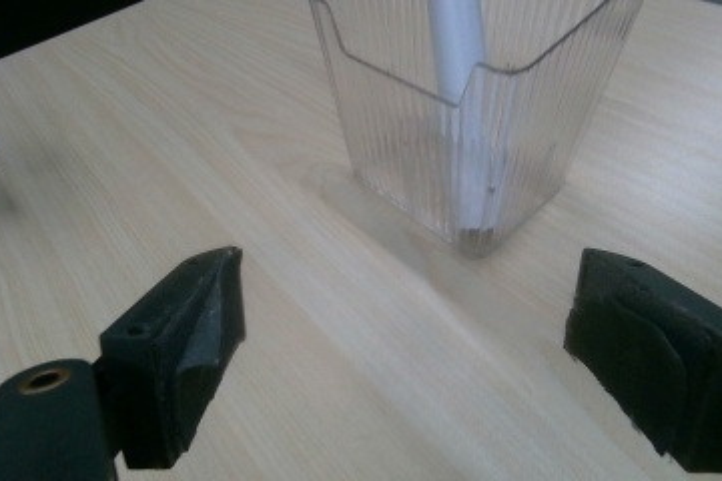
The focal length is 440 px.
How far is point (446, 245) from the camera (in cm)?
22.6
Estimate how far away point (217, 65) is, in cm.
35.9
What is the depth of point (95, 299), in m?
0.226
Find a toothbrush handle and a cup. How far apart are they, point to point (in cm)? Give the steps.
Toothbrush handle: pixel (458, 61), depth ≈ 19.6 cm
Cup: pixel (474, 121), depth ≈ 15.6 cm
Gap across the image ≈ 3.8 cm
Depth gap = 19.6 - 15.6 = 4.0 cm
Distance = √(gap across the image² + depth gap²) = √(3.8² + 4.0²) = 5.5 cm
